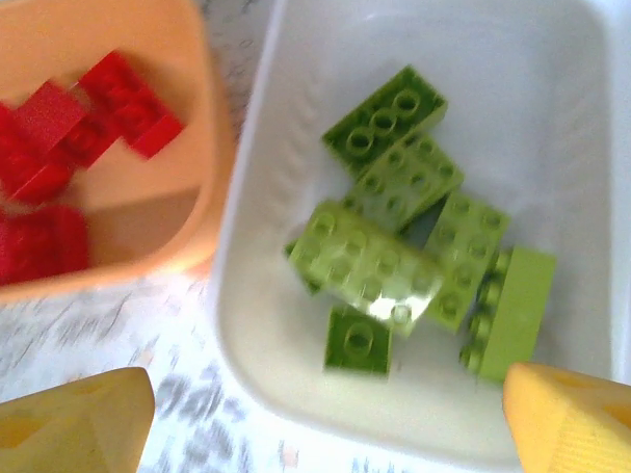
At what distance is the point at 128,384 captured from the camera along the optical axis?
0.278 ft

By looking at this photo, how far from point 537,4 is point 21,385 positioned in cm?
37.2

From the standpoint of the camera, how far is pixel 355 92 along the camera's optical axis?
243mm

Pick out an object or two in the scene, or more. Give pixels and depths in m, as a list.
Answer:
- orange tray [211, 138]: 0.184 m
- white tray [549, 76]: 0.223 m

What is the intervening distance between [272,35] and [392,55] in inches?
3.47

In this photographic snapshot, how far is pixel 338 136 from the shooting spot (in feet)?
0.720

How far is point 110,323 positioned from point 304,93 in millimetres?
180

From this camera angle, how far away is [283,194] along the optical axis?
0.225m

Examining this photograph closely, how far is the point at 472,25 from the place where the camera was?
0.770 feet

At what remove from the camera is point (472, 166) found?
224 mm

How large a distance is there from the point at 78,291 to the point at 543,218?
276 millimetres

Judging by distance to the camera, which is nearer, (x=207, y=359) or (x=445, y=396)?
(x=445, y=396)

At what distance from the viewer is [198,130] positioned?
254mm

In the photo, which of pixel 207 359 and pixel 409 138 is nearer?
pixel 409 138

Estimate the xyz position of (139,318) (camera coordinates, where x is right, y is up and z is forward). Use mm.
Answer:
(-105, -49, 245)

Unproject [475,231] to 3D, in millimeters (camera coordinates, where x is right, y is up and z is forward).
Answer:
(79, 3, 197)

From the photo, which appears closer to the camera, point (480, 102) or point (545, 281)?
point (545, 281)

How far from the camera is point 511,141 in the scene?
223 millimetres
